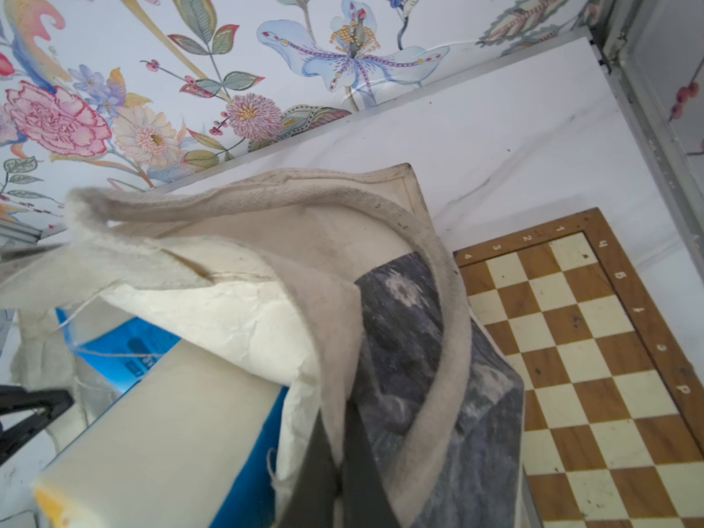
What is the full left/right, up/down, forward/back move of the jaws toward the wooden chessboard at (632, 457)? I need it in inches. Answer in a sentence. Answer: From the current fingertip position, the wooden chessboard is reached by moving 7.8 in to the right, 4.6 in down and 2.4 in forward.
